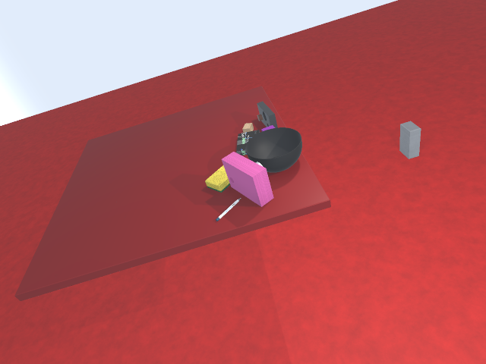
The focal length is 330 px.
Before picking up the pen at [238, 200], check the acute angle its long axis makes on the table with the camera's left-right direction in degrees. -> 48 degrees
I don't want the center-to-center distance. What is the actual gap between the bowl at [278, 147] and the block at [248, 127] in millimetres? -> 172 mm
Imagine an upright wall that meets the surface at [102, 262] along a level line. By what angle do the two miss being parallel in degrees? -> 90 degrees
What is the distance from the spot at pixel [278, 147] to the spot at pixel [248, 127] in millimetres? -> 213 mm
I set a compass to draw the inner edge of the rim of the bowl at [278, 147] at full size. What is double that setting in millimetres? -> 178 mm
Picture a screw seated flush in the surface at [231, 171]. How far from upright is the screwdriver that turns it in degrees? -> 90 degrees
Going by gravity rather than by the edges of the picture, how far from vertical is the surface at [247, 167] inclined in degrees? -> 90 degrees
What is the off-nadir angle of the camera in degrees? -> 54 degrees
